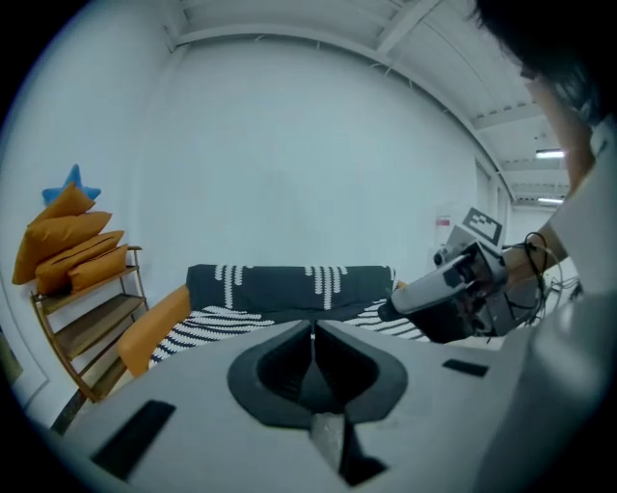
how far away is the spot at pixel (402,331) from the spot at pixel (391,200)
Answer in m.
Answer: It comes to 1.019m.
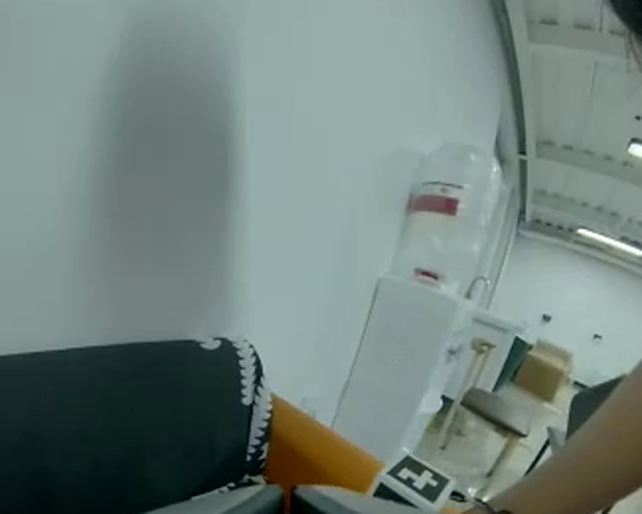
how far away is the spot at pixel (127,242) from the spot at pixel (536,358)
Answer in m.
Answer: It comes to 4.677m.
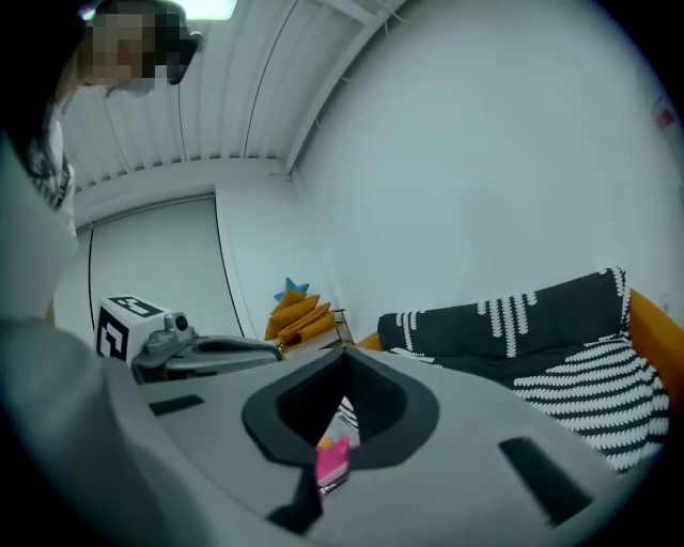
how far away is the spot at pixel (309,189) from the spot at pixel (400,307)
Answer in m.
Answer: It comes to 1.720m.
